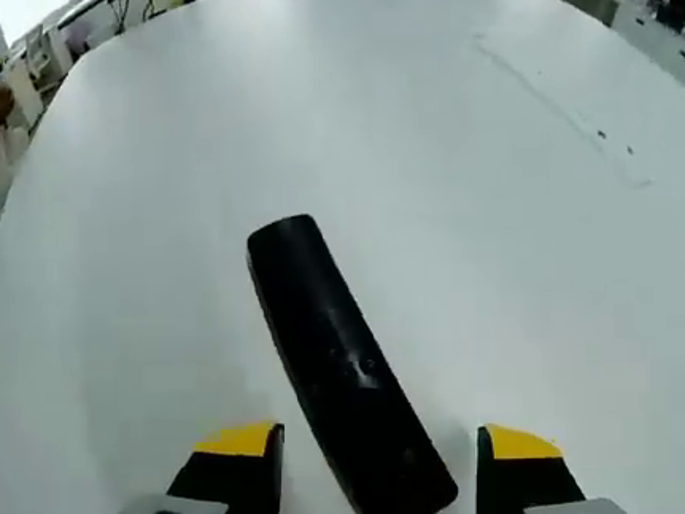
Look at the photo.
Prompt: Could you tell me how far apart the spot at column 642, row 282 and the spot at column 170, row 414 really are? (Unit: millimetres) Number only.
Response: 293

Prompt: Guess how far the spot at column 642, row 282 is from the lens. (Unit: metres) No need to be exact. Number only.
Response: 0.16

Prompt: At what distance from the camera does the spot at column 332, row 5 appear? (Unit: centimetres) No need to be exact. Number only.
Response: 39

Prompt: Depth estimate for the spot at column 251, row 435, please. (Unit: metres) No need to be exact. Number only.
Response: 0.09

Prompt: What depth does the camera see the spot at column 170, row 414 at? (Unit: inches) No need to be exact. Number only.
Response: 5

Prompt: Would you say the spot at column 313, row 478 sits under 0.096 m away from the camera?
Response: no

